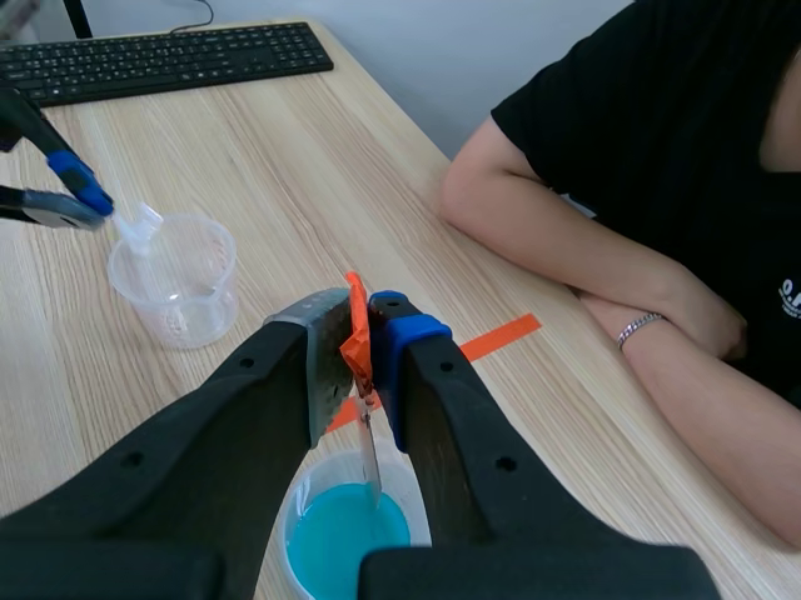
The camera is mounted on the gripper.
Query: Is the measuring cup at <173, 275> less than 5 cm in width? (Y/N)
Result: N
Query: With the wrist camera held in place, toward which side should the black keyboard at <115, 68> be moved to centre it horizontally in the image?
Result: right
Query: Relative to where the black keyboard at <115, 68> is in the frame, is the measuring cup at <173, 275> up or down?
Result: down
